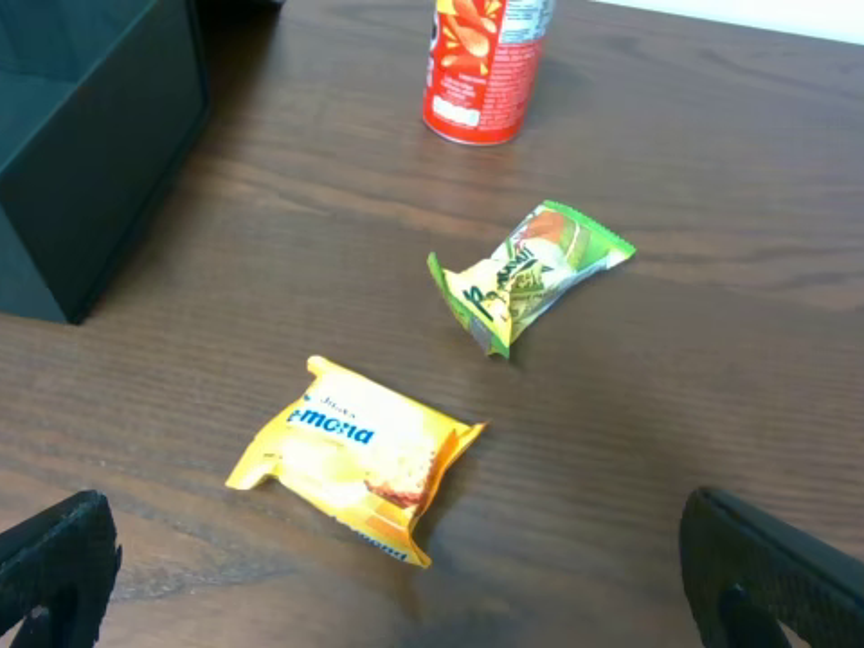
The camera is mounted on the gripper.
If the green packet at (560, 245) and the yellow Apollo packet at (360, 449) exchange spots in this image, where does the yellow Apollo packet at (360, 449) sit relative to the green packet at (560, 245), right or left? right
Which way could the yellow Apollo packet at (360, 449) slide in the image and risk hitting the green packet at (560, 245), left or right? right
